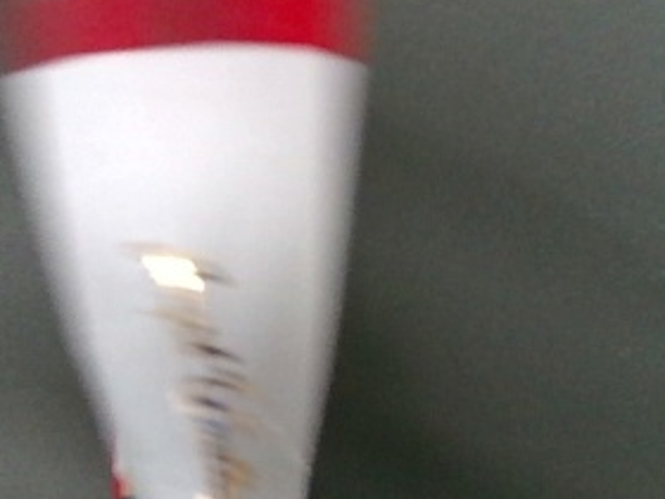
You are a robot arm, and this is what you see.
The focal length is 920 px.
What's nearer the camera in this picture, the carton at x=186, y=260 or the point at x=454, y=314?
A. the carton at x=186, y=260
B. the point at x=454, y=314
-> A. the carton at x=186, y=260
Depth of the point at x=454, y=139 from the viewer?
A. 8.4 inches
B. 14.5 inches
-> A. 8.4 inches
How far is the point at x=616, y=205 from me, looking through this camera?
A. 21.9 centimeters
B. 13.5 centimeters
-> A. 21.9 centimeters
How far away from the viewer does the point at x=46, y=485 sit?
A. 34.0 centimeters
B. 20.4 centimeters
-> B. 20.4 centimeters
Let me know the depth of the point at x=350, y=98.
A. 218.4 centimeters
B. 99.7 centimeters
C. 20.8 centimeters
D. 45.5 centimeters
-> C. 20.8 centimeters
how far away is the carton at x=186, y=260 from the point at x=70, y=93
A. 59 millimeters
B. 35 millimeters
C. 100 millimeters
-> B. 35 millimeters
